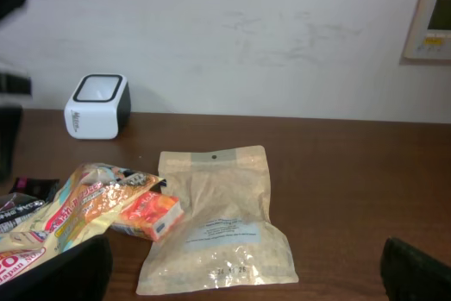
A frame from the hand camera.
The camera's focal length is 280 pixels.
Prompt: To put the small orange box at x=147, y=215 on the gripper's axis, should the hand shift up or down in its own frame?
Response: Down

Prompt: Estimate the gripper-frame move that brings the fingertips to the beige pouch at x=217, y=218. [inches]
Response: Left by 1.2in, then down by 4.6in, then forward by 6.4in

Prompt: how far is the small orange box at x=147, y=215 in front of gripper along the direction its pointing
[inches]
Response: Roughly 6.6in

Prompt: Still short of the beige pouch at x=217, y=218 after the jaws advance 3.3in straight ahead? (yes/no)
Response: Yes

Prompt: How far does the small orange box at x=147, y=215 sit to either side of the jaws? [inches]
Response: Left by 4.2in

